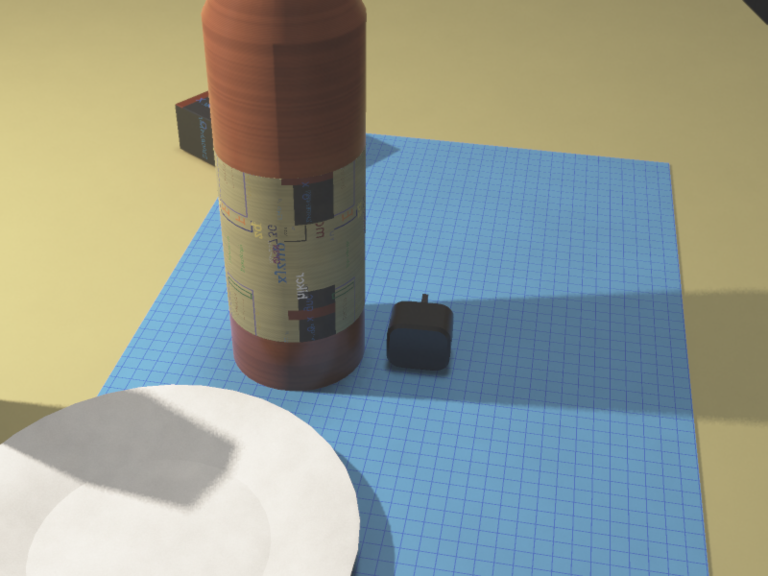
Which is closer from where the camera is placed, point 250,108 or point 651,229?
point 250,108

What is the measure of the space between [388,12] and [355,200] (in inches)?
25.40

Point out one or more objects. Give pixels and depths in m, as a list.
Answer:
- charger [420, 335]: 0.641 m

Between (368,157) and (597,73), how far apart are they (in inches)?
11.88

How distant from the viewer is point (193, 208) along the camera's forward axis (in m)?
0.820

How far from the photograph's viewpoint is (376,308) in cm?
71.3

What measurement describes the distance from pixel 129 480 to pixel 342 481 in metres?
0.123

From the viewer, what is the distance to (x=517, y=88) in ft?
3.320

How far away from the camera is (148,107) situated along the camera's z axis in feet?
3.171

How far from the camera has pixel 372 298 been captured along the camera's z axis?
0.723 m

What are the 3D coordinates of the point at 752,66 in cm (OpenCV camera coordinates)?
(38.8, -23.3, 106.4)

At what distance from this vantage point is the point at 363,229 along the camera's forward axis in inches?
24.00

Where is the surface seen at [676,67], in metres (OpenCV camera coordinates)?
(0.306, -0.231, 1.059)

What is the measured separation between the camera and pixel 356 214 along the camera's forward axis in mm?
592

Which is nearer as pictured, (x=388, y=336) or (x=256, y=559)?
(x=256, y=559)

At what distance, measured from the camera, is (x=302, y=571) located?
1.689 feet

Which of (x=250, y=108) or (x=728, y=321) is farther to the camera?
(x=728, y=321)

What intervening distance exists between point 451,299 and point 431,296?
15 mm
